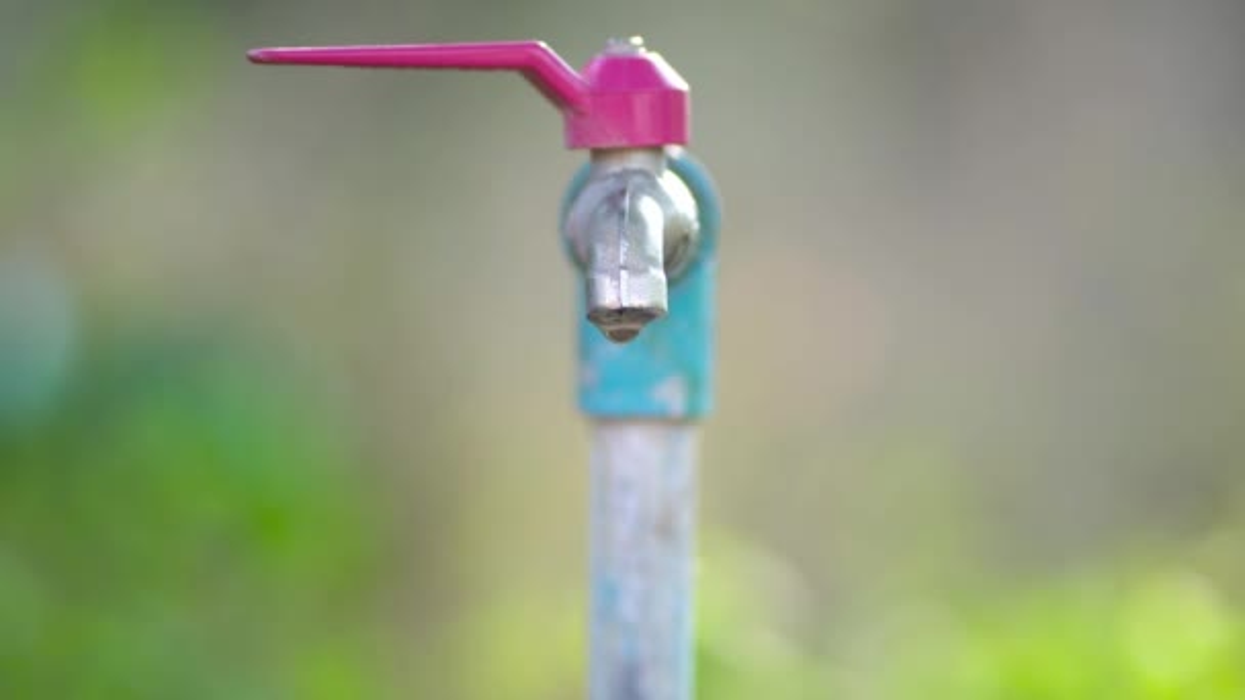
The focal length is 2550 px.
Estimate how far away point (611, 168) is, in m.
0.523
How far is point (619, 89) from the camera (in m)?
0.518
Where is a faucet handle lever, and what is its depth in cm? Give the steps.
Position in the image: (584, 99)
Endpoints: (248, 54), (687, 107)
Span in pixels = √((687 - 248)² + (107 - 54)²) = 442 px
Real span ≈ 9.0 cm
Distance from the camera = focal length · real span / span in pixels = 2550 · 9.0 / 442 = 51.9 cm
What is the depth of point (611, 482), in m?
0.560
